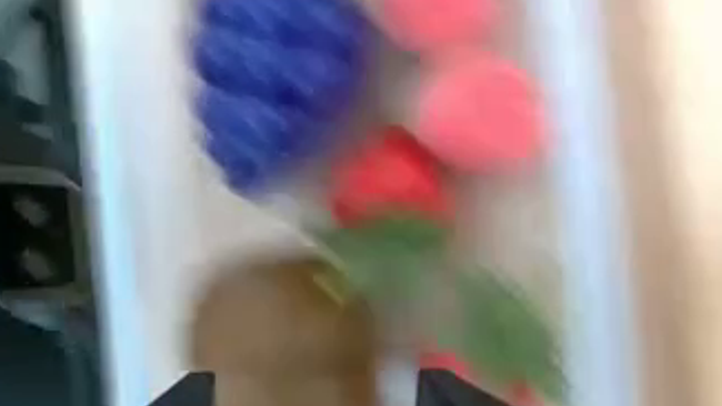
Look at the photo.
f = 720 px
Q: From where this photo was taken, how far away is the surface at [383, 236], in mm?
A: 186
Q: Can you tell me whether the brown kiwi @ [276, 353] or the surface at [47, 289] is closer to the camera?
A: brown kiwi @ [276, 353]
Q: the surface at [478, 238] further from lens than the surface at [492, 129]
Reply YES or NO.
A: YES
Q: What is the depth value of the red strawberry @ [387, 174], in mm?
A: 187
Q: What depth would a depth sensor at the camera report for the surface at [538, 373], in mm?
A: 195
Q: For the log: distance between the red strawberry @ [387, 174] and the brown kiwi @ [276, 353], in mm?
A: 53
